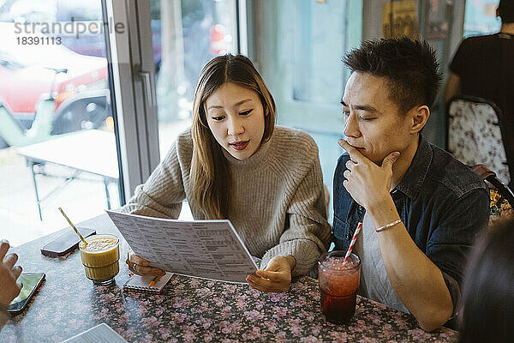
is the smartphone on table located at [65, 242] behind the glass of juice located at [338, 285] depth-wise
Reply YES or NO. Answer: YES
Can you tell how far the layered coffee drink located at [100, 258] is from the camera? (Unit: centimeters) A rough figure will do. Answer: I'd estimate 166 centimeters.
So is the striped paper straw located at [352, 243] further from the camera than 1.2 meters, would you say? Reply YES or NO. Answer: YES
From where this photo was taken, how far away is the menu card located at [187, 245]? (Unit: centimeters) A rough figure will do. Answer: Around 156 centimeters.
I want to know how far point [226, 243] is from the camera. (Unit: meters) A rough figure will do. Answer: Looks like 1.52 meters.
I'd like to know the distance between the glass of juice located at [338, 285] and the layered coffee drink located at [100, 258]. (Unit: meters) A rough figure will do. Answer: Straight line: 0.52 meters.
